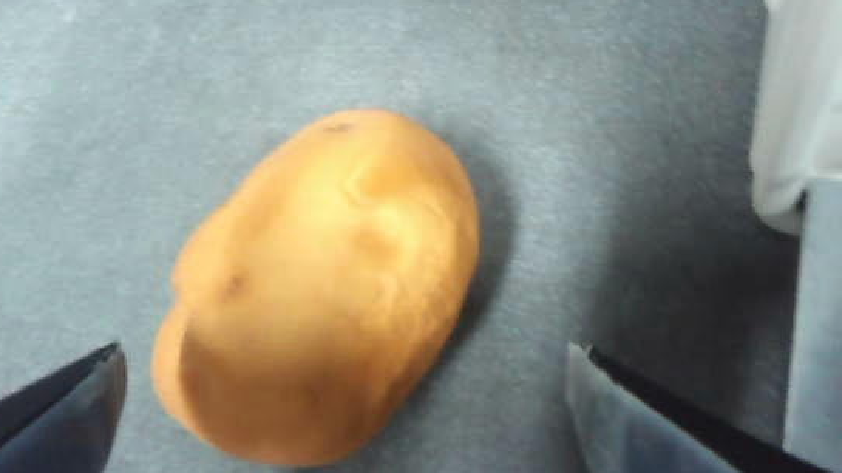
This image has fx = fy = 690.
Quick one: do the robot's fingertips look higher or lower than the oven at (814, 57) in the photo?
lower

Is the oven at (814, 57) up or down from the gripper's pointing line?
up

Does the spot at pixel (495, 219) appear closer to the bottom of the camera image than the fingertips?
no

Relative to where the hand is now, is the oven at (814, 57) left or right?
right

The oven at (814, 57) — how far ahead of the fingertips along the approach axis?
0.6 cm

